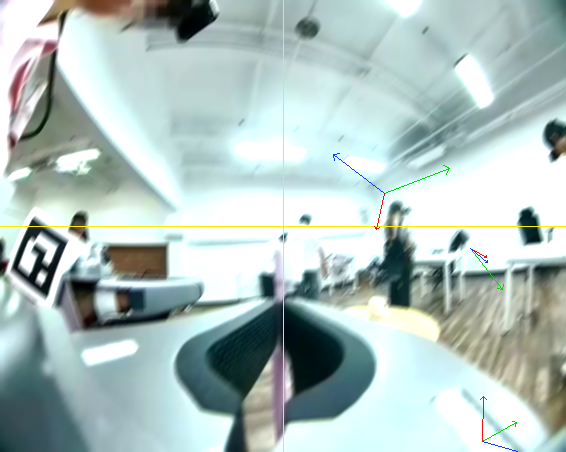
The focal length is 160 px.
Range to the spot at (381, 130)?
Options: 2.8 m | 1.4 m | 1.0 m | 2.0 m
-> 2.8 m
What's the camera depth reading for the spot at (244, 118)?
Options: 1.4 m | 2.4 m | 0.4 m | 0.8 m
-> 2.4 m
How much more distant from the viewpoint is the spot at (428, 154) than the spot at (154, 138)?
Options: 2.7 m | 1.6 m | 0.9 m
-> 0.9 m
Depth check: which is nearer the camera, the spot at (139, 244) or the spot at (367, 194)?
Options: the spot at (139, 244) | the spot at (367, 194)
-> the spot at (139, 244)
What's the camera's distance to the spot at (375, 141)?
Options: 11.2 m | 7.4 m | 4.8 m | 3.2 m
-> 3.2 m
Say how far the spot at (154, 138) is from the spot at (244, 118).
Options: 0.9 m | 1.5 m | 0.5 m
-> 1.5 m
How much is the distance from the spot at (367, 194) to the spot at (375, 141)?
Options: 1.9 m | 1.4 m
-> 1.9 m
